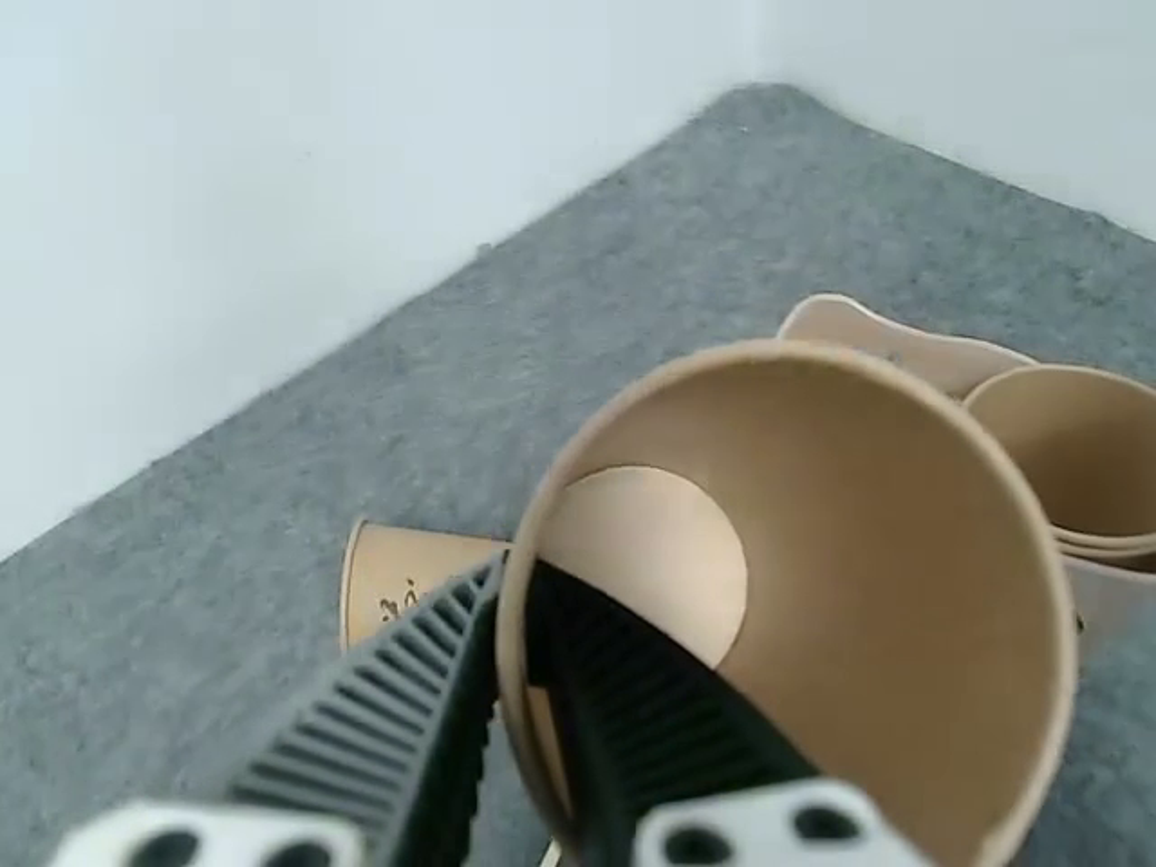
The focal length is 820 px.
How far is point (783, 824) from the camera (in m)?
0.074
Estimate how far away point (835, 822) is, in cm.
7.5
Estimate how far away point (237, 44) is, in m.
0.422
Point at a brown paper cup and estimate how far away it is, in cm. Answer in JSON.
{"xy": [900, 636], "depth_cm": 14.9}
